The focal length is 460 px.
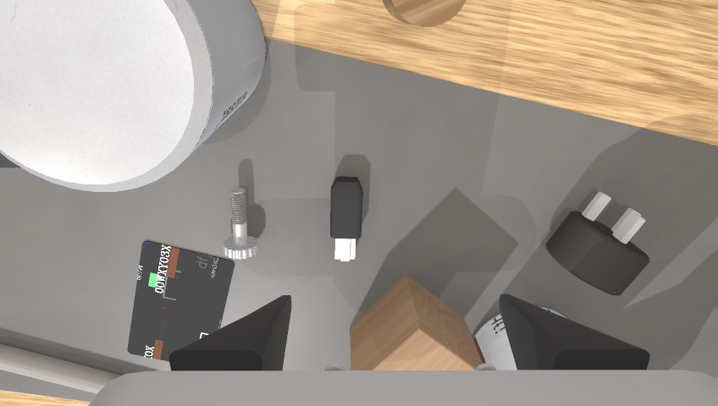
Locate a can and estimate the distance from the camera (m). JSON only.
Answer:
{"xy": [120, 85], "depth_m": 0.125}

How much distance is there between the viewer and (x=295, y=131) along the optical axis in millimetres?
244

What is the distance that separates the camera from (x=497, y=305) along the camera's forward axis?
294mm

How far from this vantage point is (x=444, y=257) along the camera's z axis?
0.912 feet

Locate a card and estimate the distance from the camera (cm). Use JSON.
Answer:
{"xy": [176, 299], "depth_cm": 28.1}

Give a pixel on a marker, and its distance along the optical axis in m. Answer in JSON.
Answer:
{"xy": [53, 370], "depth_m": 0.286}

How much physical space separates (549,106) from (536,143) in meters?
0.020

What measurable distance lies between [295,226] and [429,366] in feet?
0.353

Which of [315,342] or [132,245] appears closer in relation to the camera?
[132,245]

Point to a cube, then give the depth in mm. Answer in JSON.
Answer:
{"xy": [411, 333], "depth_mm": 235}

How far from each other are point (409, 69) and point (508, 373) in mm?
173

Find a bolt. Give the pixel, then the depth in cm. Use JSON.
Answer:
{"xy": [240, 238], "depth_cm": 25.2}

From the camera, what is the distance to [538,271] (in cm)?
28.5

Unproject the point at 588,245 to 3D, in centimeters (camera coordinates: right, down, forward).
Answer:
(12.0, 2.2, 23.8)

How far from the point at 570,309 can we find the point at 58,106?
29.5cm

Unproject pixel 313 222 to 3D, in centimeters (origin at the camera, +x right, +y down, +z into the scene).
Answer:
(-2.6, 1.2, 26.5)

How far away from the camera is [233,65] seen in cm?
15.4

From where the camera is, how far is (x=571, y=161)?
0.257m

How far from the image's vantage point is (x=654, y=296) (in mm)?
296

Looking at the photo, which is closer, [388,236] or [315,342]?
[388,236]

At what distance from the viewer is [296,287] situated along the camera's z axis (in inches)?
11.10

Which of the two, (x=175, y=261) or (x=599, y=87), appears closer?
(x=599, y=87)

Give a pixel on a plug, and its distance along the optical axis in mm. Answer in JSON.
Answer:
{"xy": [345, 216], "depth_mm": 250}
